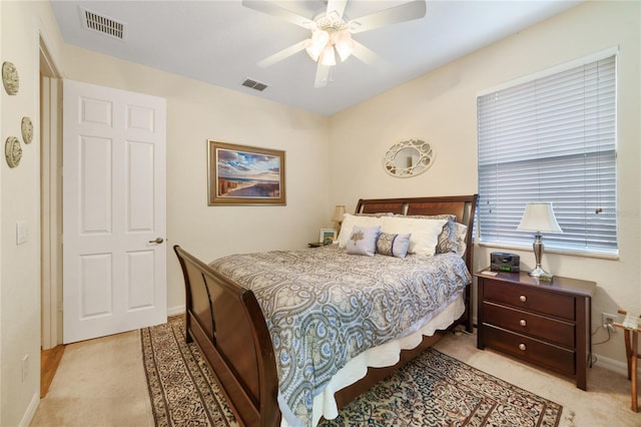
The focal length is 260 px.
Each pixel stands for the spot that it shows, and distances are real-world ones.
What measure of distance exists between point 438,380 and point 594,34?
3006 millimetres

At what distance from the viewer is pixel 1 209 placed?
1282 mm

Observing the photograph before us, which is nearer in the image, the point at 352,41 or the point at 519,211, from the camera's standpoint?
the point at 352,41

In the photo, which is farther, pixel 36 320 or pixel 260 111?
pixel 260 111

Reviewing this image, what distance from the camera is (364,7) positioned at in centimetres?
218

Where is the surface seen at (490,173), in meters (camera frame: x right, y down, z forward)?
(1.81, -0.42, 2.78)

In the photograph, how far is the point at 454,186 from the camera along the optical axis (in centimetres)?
300

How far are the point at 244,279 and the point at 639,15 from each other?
135 inches

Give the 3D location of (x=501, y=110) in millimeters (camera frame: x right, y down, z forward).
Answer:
(1858, -1055, 2682)

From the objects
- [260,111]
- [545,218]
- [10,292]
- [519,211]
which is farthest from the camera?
[260,111]

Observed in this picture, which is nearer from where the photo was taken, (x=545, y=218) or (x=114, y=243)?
(x=545, y=218)

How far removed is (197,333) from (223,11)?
2.72 metres

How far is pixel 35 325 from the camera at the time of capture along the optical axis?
1.68 meters

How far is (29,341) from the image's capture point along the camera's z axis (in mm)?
1580

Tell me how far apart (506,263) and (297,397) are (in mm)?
2247

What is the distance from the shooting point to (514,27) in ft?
8.01

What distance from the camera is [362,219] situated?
3270 mm

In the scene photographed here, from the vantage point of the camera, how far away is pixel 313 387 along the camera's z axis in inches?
46.9

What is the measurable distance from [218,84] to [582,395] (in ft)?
15.1

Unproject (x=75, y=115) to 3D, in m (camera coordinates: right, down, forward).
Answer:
(-2.37, -0.94, 2.52)

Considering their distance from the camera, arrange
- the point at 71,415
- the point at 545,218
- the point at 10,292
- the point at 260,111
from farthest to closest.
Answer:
the point at 260,111 → the point at 545,218 → the point at 71,415 → the point at 10,292

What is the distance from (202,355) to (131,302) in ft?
4.42

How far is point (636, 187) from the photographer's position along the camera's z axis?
1.94 metres
